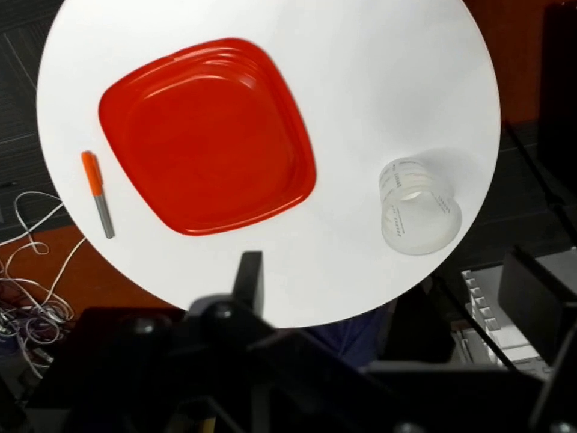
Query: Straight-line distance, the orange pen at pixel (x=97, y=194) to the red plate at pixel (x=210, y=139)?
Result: Roughly 7.8 inches in a straight line.
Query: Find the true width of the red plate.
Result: My estimate is 9.9 inches.
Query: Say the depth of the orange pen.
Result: The orange pen sits about 25.0 inches away.
